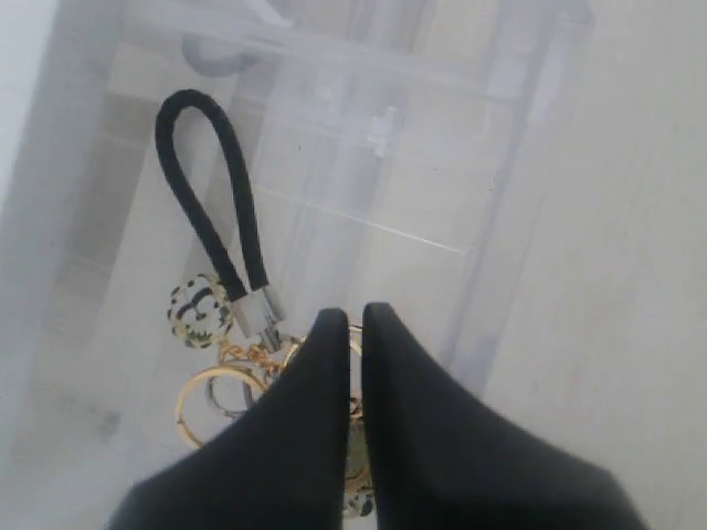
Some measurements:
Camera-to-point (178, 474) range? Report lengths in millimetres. That's 61 mm.
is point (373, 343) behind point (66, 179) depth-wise no
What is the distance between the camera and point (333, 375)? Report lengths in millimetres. Looks like 92 mm.
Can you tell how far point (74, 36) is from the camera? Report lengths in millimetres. Around 121 mm.
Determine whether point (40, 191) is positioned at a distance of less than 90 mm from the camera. no
